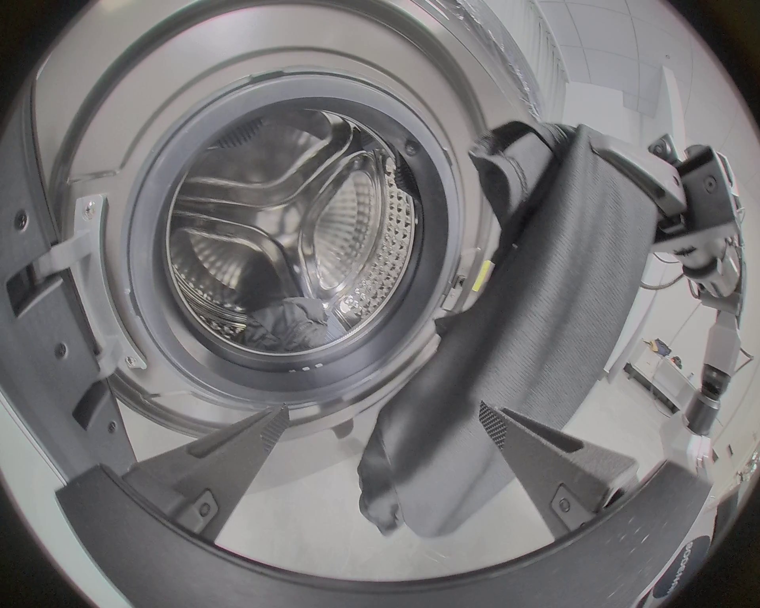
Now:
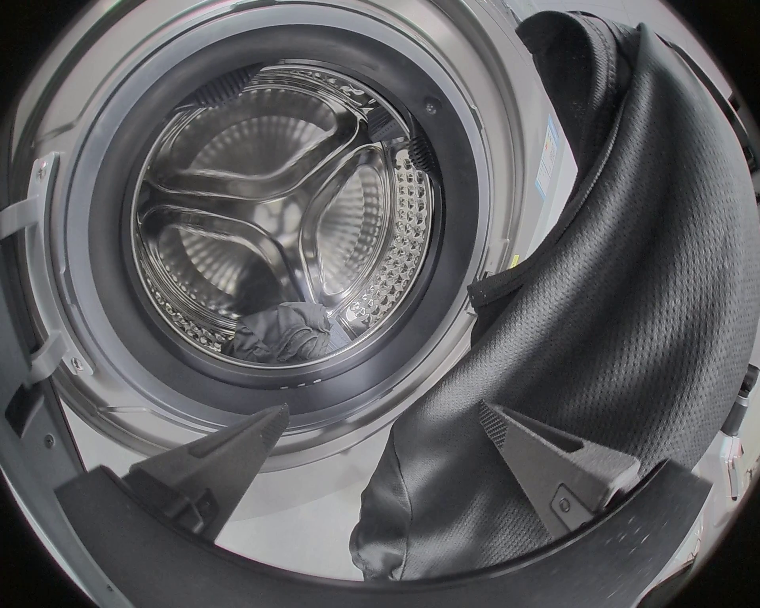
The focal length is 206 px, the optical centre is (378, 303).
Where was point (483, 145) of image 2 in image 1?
[453, 177]
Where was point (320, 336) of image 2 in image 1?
[320, 327]
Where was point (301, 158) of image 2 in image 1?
[300, 167]
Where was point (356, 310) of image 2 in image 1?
[349, 303]
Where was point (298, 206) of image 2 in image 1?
[297, 210]
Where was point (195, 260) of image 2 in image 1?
[200, 258]
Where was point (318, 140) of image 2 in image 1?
[315, 149]
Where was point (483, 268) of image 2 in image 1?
[456, 272]
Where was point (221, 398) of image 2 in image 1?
[246, 379]
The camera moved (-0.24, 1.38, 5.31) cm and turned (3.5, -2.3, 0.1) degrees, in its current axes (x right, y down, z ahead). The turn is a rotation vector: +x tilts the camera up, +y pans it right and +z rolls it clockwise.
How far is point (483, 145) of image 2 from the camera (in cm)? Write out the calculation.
In image 1: (453, 177)
Lens distortion: too large to triangulate
Depth ~ 13.8 cm
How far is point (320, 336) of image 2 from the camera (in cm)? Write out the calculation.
In image 1: (320, 327)
Lens distortion: small
With the camera's turn undone = (320, 327) rotated by (-3.5, 2.3, -0.1) degrees = (328, 340)
Shift in x = 328 - 320 = 8 px, too small to triangulate
Depth ~ 31.2 cm
